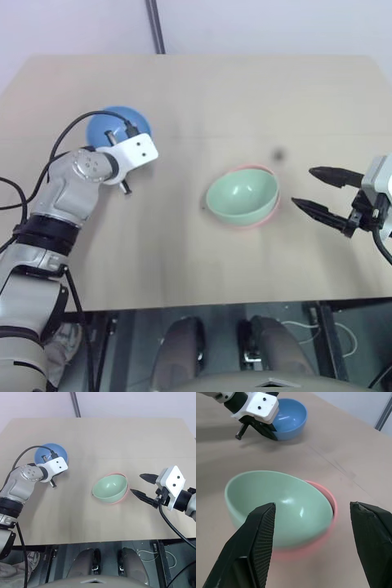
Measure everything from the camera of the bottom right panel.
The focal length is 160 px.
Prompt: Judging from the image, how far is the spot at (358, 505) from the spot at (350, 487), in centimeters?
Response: 29.0 centimeters or so.

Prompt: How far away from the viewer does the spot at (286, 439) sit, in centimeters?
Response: That's 41.2 centimeters.

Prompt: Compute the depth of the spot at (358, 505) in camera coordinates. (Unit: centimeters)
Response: About 9.1 centimeters.

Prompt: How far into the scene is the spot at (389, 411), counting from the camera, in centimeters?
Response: 71.8 centimeters or so.

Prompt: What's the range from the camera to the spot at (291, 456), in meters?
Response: Estimated at 0.408 meters.

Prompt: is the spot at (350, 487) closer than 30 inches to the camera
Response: yes

